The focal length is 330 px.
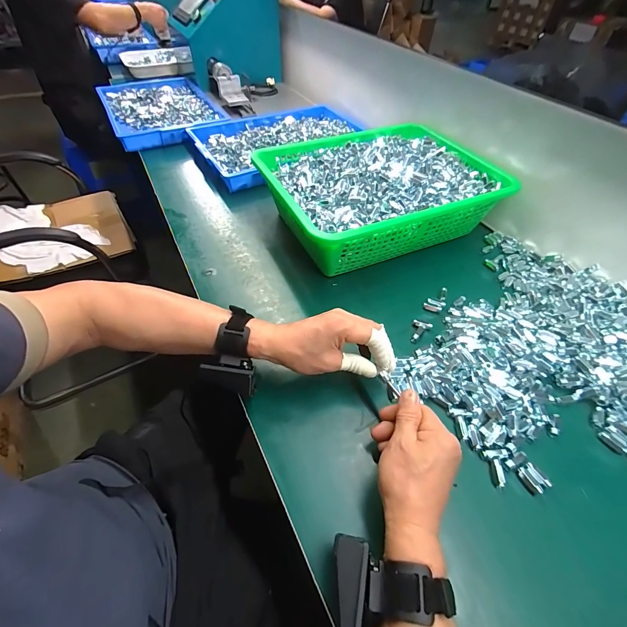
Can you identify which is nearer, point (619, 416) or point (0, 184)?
point (619, 416)

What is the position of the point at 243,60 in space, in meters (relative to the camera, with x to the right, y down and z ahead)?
(-0.233, -0.838, 1.096)

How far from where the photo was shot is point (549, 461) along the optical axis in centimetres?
37.2

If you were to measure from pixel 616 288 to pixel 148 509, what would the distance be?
0.723m

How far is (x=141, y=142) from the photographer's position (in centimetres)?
83.6

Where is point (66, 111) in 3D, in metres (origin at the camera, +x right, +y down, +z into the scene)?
(-0.984, -0.804, 1.319)

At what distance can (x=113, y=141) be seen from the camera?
4.713 feet

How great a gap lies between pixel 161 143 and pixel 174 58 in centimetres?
70.4

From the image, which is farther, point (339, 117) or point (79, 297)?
point (339, 117)

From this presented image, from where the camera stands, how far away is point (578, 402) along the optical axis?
0.414 metres

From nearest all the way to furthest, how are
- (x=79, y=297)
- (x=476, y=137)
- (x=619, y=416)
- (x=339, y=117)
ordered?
(x=79, y=297), (x=619, y=416), (x=476, y=137), (x=339, y=117)

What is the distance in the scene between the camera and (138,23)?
133.4 centimetres

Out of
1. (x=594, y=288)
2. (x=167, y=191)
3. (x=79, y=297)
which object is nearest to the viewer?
(x=79, y=297)

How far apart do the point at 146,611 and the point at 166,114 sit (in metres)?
1.076

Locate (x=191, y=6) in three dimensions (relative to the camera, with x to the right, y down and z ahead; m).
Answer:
(-0.370, -0.932, 1.003)

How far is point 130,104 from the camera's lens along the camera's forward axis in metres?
0.984

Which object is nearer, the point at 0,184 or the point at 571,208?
the point at 571,208

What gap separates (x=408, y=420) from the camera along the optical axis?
1.076ft

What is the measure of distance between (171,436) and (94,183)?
1677 millimetres

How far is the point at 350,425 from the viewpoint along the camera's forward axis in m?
0.397

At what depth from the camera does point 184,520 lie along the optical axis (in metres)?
0.468

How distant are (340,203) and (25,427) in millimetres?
1285

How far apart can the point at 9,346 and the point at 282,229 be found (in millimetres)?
461
